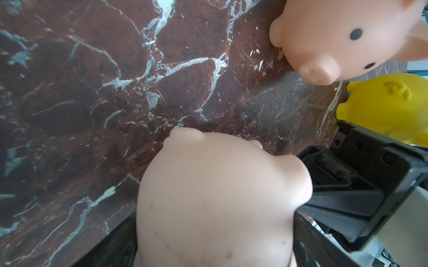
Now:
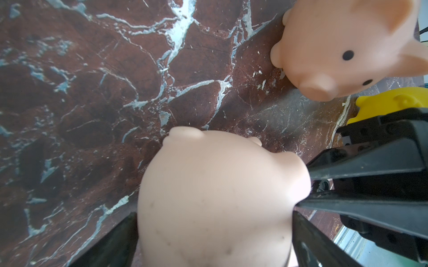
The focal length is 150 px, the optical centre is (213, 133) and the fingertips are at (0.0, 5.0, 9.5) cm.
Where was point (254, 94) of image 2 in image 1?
[251, 75]
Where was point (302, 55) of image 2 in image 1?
[307, 32]
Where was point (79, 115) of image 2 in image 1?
[47, 95]
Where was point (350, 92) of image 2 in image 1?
[350, 76]
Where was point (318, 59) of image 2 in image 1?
[324, 38]
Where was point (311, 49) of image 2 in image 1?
[317, 25]
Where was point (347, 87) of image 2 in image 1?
[349, 71]
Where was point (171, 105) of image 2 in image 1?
[159, 85]
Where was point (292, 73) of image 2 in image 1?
[293, 53]
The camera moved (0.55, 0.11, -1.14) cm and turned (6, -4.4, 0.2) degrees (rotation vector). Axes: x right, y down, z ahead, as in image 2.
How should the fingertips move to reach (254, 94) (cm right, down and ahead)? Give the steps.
In image 1: (251, 75)
Lens distortion: small
Without the rotation = (251, 75) rotated by (-6, 4.4, -0.2) degrees = (262, 91)
Disparity in x = 262 - 254 = 8 px, too small to triangulate
Depth ~ 18.4 cm
Right of the camera ~ 5.1 cm
Down from the camera ~ -4.5 cm
Offset = (right, down, depth) - fingertips = (5.1, -4.5, 18.4) - (0.0, 5.0, 9.5) = (5.1, -9.5, 8.9) cm
Would closing now pinch that exact spot? no
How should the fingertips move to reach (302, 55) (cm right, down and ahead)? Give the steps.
In image 1: (307, 32)
Lens distortion: small
Without the rotation = (307, 32) rotated by (-6, 4.4, -0.2) degrees = (317, 49)
Disparity in x = 317 - 302 = 15 px
Pixels from centre = 317 - 213 = 104 px
Depth = (focal length * move right - pixels from centre * move ahead) / disparity = (150 * 0.55 - 104 * (-1.14)) / 15 = (82.5 - (-118.56)) / 15 = 201.06 / 15 = 13.4 cm
Right of the camera ~ 8.0 cm
Down from the camera ~ -6.6 cm
Offset = (right, down, depth) - fingertips = (8.0, -6.6, 13.4) - (0.0, 5.0, 9.5) = (8.0, -11.6, 3.9) cm
Would closing now pinch that exact spot? no
